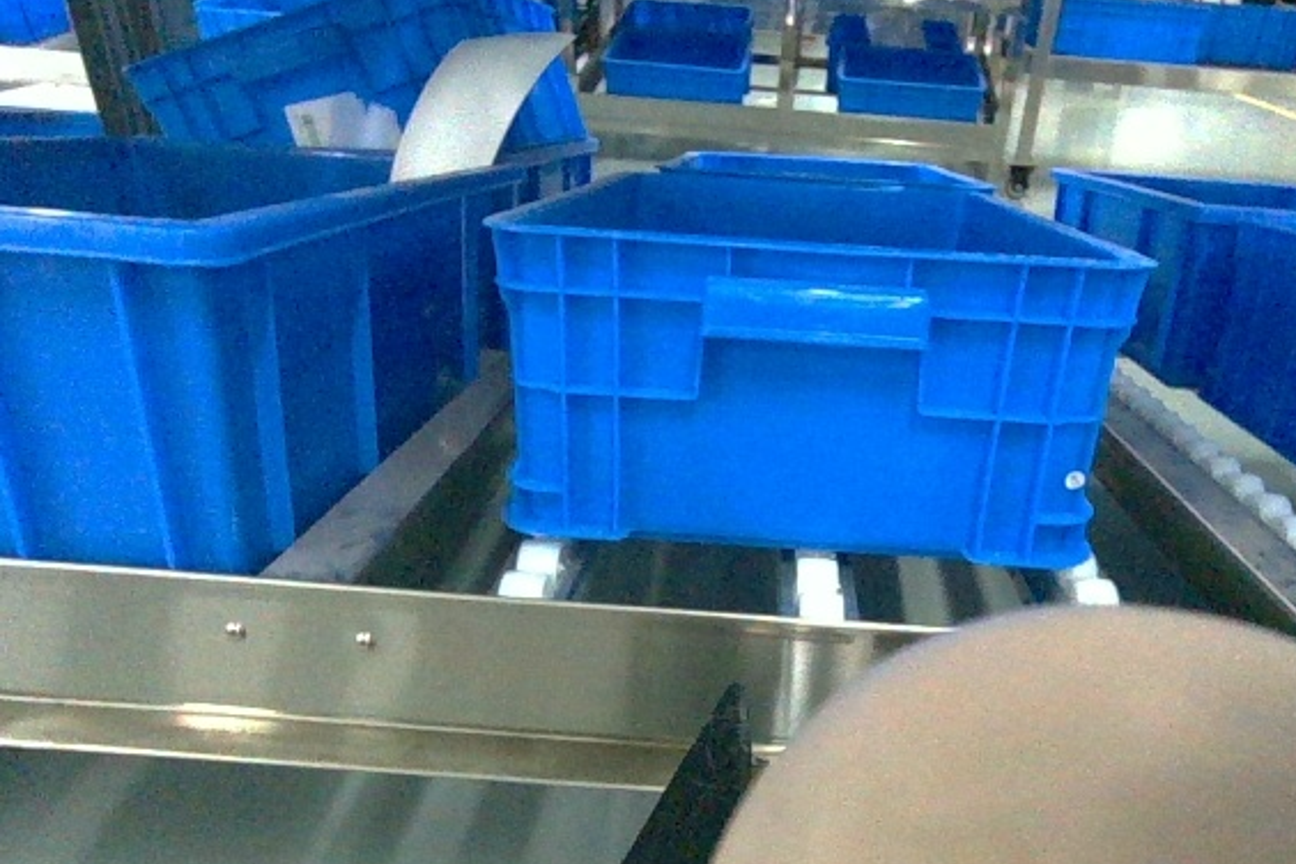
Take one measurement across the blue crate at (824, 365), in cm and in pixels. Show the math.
Actual size ≈ 29.2 cm
Edge pixels: (510, 346), (1109, 383)
Apparent size = √((1109 − 510)² + (383 − 346)²) = 600 px
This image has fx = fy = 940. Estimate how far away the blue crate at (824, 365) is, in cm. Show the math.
Depth = focal length × actual size / apparent size = 940 × 29.2 / 600 = 45.7 cm
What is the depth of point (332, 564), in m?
0.44
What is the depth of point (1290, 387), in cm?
71.8
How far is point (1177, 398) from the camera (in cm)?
90.0
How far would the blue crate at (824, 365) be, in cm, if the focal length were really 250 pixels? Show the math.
Depth = focal length × actual size / apparent size = 250 × 29.2 / 600 = 12.2 cm
